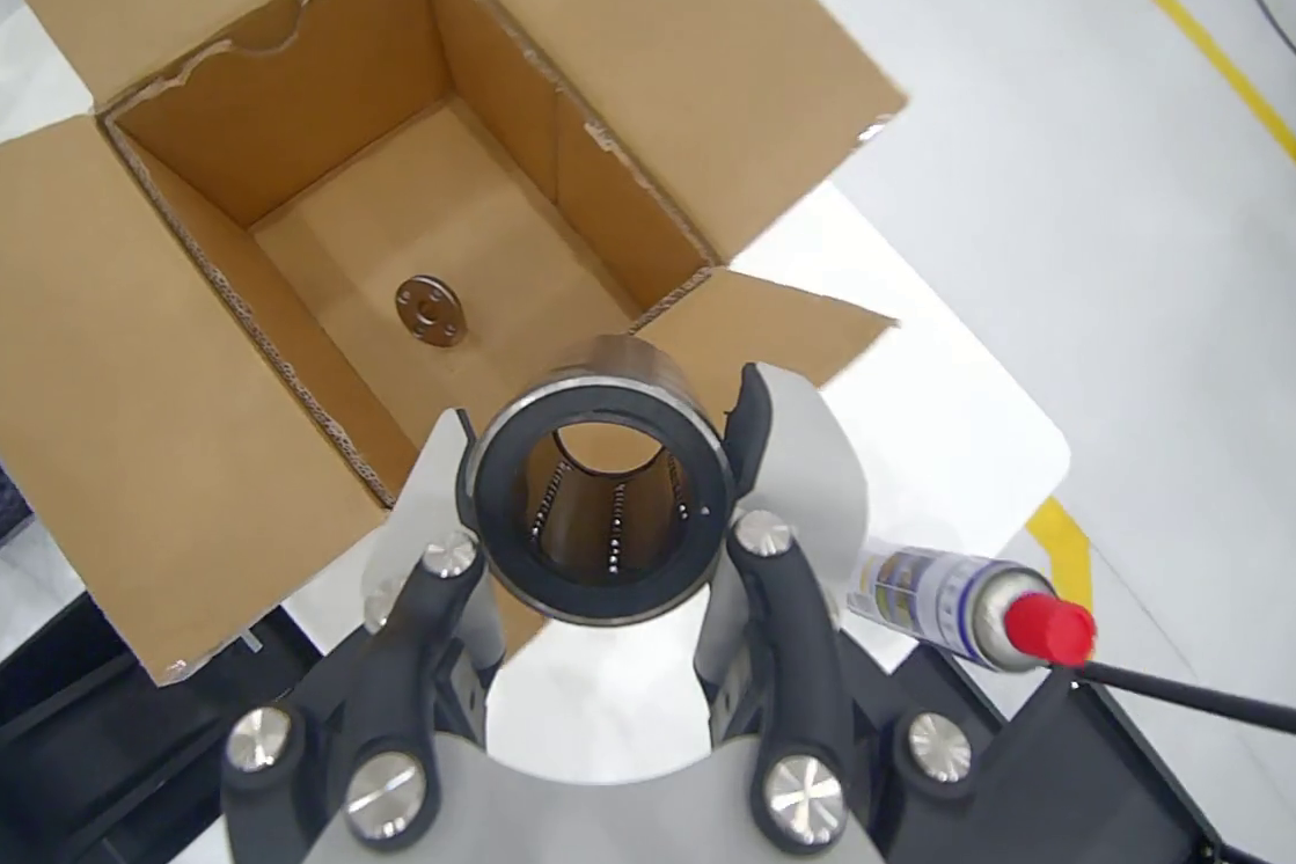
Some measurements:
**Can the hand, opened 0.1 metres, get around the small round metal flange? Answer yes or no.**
Yes

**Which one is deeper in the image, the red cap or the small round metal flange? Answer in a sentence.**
The small round metal flange is further away.

